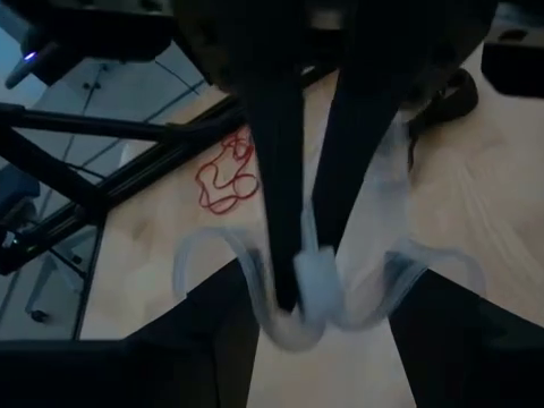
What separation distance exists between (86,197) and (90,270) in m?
0.131

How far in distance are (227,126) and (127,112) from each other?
2.852 m

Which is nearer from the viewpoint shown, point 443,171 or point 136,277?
point 443,171

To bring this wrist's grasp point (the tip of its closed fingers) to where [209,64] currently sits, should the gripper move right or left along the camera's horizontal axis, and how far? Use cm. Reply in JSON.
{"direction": "left", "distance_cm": 3.3}

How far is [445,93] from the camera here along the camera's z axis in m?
0.366

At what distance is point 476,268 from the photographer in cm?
26.2

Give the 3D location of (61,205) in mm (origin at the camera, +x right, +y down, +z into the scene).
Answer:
(-407, 3, 724)

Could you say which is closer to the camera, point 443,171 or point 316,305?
point 316,305

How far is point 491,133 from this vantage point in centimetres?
32.7

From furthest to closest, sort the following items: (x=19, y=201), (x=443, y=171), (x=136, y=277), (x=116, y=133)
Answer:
(x=19, y=201)
(x=116, y=133)
(x=136, y=277)
(x=443, y=171)

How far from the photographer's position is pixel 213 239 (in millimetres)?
455

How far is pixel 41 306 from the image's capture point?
2.025 m

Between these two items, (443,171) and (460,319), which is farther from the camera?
(443,171)

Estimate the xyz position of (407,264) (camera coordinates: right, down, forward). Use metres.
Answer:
(0.034, 0.015, 0.090)

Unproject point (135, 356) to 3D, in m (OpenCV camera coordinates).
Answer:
(-0.014, 0.016, 0.039)

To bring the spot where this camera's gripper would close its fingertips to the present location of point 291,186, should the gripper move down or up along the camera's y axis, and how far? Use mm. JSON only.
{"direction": "up", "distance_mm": 23}

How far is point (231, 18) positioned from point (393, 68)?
3.9cm

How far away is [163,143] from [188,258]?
0.263m

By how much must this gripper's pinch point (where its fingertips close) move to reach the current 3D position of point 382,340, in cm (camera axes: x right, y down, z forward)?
(7.1, 8.6, 17.1)

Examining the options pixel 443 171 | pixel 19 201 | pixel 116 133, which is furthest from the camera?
pixel 19 201

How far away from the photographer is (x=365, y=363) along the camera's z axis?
27.7 cm

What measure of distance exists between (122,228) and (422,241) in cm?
46.2

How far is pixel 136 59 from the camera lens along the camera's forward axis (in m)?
0.137

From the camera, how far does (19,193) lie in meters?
1.635

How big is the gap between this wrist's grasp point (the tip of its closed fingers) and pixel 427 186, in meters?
0.261

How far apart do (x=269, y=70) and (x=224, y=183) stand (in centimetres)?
42.6

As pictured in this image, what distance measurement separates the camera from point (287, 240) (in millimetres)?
93
